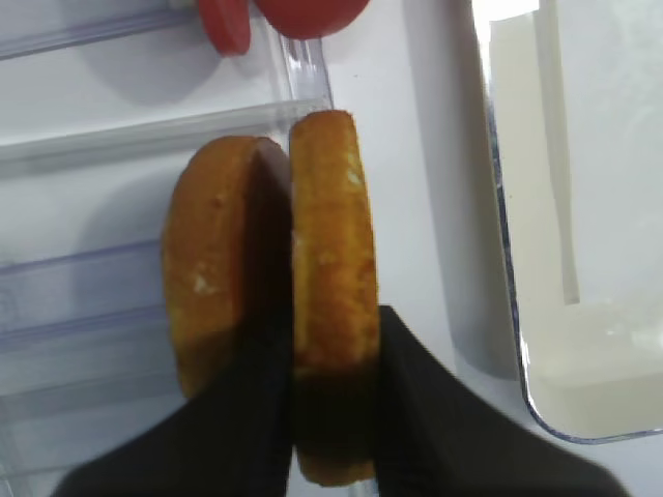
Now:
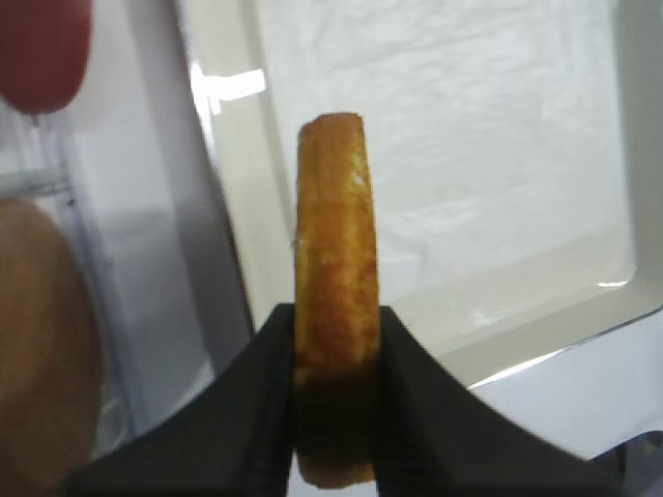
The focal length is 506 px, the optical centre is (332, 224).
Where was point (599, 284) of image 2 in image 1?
out of view
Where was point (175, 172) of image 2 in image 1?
[429, 112]
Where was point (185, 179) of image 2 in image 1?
[440, 121]
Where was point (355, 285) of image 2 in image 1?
moved
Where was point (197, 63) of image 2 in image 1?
out of view
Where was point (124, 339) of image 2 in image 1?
hidden
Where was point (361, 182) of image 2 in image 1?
moved
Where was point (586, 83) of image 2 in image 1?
out of view
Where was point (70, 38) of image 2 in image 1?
out of view
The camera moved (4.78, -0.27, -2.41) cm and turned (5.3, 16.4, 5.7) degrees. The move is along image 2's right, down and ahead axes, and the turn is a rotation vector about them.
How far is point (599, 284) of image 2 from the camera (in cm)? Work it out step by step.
In image 1: out of view, so can't triangulate
Depth ≈ 31.2 cm
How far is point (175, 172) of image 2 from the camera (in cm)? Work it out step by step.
In image 1: (429, 112)
Lens distortion: small
With the camera's turn undone = (429, 112) rotated by (-5.3, -16.4, -5.7) degrees = (274, 160)
Shift in x = 274 - 175 = 99 px
Pixels from centre = 274 - 332 = -58 px
Depth = (focal length · move right - pixels from centre · move ahead) / shift = (506 · 4.78 - (-58) · (-2.41)) / 99 = (2418.68 - 139.78) / 99 = 2278.9 / 99 = 23.0 cm
